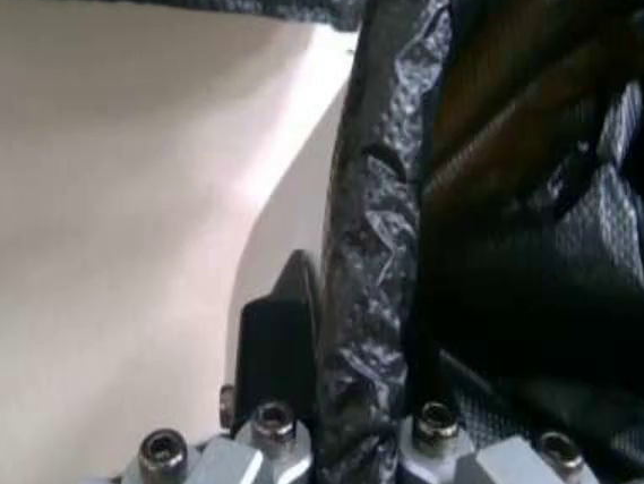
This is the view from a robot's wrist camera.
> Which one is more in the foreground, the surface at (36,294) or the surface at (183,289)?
The surface at (36,294).
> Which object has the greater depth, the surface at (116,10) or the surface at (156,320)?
The surface at (156,320).
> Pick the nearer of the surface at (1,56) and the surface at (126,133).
The surface at (1,56).
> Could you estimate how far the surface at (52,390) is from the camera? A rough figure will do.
40 cm.
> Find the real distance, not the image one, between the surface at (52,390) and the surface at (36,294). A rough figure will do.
8 cm.
